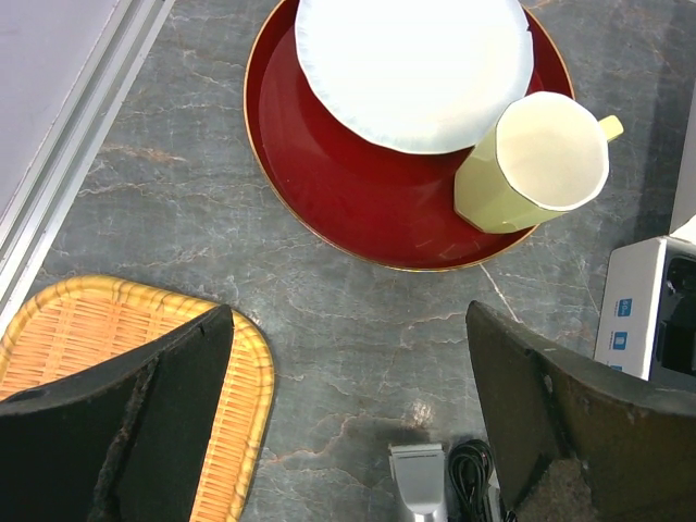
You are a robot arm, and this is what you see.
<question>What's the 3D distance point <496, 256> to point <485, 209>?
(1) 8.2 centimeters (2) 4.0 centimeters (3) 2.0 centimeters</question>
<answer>1</answer>
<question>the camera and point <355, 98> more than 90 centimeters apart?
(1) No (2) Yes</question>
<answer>1</answer>
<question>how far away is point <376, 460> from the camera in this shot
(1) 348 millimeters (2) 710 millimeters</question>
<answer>1</answer>
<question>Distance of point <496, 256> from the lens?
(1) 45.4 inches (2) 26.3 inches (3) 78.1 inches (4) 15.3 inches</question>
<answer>4</answer>
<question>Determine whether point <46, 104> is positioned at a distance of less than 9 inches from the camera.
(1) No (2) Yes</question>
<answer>1</answer>
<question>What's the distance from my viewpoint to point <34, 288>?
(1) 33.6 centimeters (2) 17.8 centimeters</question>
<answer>1</answer>
